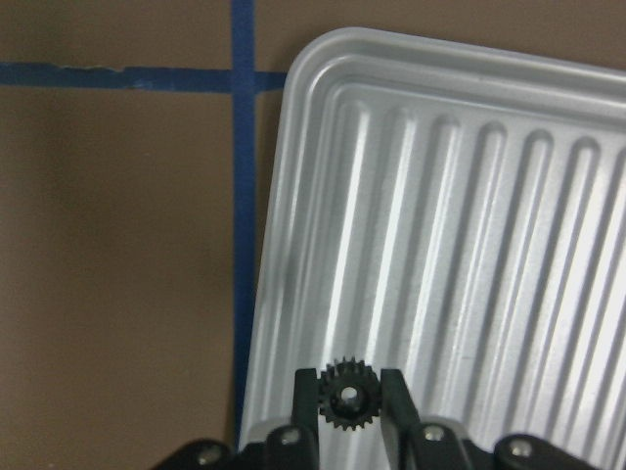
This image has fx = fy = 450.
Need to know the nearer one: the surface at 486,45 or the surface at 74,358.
Going with the surface at 486,45.
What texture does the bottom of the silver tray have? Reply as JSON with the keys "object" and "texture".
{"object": "silver tray", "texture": "parallel raised ridges"}
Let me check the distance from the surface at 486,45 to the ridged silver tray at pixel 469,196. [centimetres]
The distance is about 6.3 centimeters.
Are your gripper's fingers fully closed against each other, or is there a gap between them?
There is a gap between my fingers, which are partly open around a small black gear.
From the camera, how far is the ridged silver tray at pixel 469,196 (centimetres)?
It's 19.6 centimeters away.
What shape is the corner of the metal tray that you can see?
The tray's visible corner is rounded.
